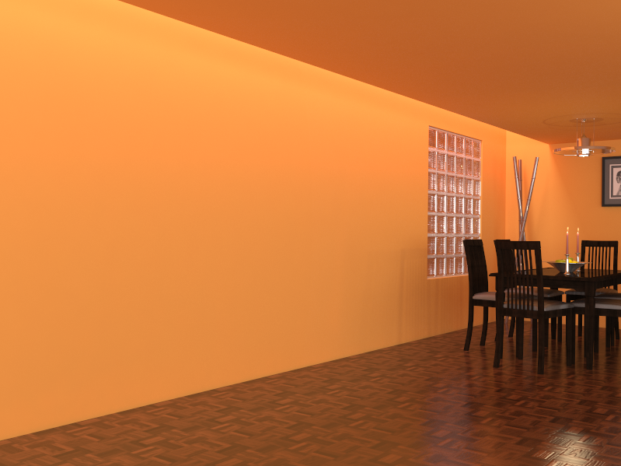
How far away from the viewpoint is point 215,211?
12.0ft

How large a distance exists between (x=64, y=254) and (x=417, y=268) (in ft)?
10.4

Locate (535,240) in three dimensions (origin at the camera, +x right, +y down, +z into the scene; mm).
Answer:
(2184, 68, 6753)

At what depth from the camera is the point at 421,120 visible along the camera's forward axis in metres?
5.49

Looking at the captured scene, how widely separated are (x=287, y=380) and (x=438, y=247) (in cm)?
237

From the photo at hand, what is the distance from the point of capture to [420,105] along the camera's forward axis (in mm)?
5469

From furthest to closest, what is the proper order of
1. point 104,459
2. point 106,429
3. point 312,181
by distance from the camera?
point 312,181, point 106,429, point 104,459

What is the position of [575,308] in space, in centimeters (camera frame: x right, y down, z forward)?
(173, 49, 453)

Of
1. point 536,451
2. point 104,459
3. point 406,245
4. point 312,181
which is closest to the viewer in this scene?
point 104,459

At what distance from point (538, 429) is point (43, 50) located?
2632mm

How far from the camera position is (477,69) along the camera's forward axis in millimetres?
3688

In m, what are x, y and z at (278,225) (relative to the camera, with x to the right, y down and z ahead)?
(-0.19, -0.04, 4.07)

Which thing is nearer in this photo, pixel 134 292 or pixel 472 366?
pixel 134 292

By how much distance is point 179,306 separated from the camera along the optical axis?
3450 millimetres

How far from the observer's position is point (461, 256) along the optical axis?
20.1 ft

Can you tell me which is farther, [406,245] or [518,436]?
[406,245]

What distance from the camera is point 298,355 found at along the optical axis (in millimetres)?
4231

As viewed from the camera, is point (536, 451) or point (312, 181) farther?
point (312, 181)

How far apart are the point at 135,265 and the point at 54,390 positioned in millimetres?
663

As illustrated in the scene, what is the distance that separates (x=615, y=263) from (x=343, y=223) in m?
2.51

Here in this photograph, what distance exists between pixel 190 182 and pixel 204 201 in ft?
0.46

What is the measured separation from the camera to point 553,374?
4183 mm

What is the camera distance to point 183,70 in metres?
3.45
